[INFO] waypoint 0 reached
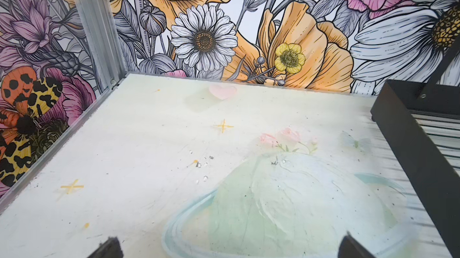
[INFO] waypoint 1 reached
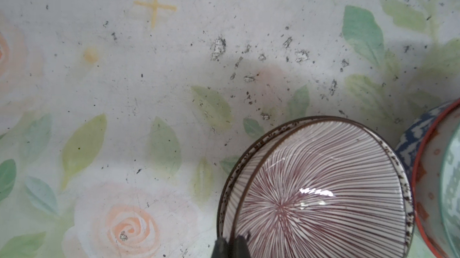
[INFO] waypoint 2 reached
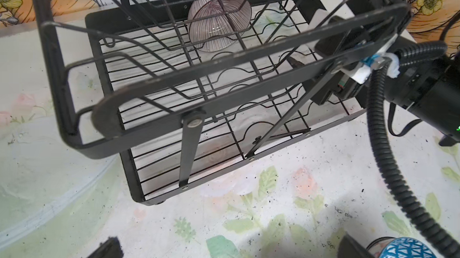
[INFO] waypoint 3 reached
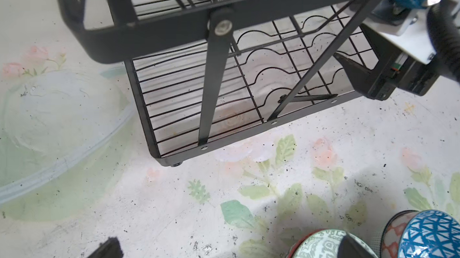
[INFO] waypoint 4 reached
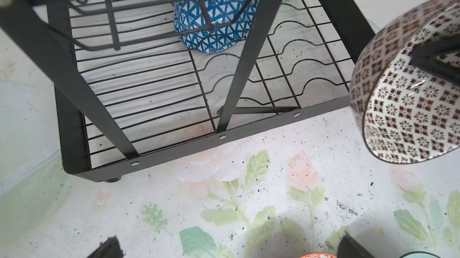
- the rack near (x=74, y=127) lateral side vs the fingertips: left
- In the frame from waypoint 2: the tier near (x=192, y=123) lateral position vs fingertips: left: 2.0 centimeters
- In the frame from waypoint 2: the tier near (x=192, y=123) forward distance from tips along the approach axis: 4.7 centimeters
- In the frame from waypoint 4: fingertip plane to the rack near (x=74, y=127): 15.9 centimeters
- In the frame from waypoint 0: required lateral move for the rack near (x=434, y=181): right
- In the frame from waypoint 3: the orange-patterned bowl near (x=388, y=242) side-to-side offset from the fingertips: right: 18.6 centimeters
